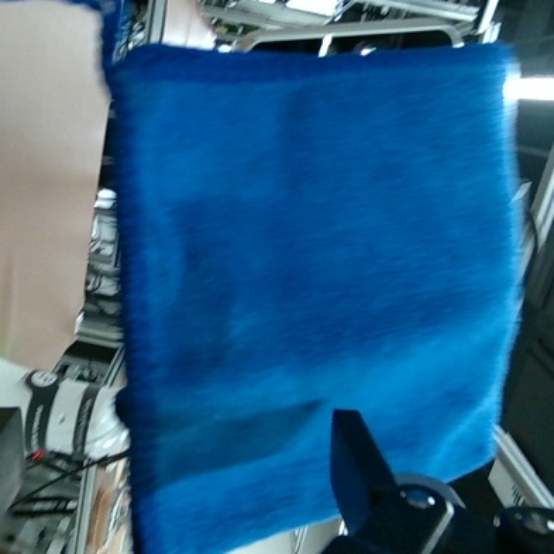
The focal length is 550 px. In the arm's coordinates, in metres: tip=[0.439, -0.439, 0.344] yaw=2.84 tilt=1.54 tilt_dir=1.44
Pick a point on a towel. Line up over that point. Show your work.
Towel: at (313, 302)
Spot straight below the gripper: left of the image
Error right in the image ~ 0.049 m
Error up in the image ~ 0.021 m
Image right, in the arm's axes = (cos(yaw), sin(yaw)) = (cos(2.84), sin(2.84)) = (-0.955, 0.297)
Image up, in the arm's axes = (-sin(yaw), cos(yaw)) = (-0.297, -0.955)
Move = error right * image right + error up * image up = 0.049 * (-0.955, 0.297) + 0.021 * (-0.297, -0.955) = (-0.053, -0.006) m
Goal = tip + move = (0.439, -0.439) + (-0.053, -0.006) = (0.386, -0.445) m
Length of the move = sqrt((-0.053)**2 + (-0.006)**2) = 0.053 m
Already lined up (within 0.02 m)? 0.053 >= 0.02, so no
